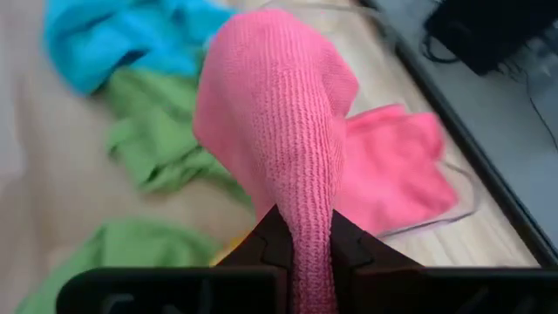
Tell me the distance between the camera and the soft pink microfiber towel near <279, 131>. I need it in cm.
9.3 centimeters.
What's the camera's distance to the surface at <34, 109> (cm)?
28.1 centimeters.
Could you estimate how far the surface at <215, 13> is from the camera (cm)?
36.9 centimeters.
